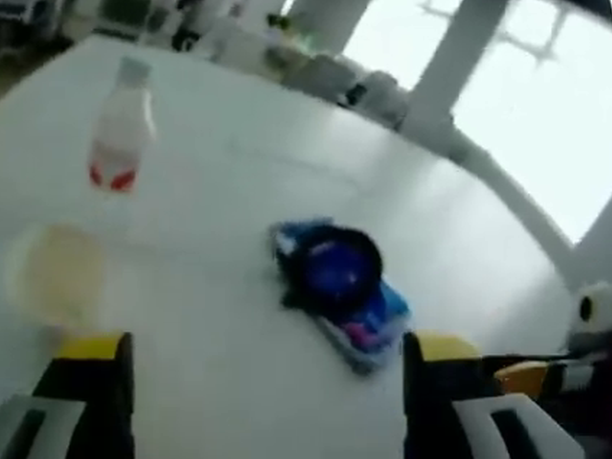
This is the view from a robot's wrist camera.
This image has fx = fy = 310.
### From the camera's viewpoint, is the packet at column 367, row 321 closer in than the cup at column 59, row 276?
No.

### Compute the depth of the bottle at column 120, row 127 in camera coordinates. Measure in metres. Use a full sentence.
The bottle at column 120, row 127 is at a depth of 0.188 m.

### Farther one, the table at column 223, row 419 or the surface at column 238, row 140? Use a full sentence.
Between the table at column 223, row 419 and the surface at column 238, row 140, the more distant from the lens is the surface at column 238, row 140.

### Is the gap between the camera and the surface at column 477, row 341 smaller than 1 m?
Yes.

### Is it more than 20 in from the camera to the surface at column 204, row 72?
Yes.

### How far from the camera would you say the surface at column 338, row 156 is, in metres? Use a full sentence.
Looking through the camera, the surface at column 338, row 156 is about 0.729 m away.

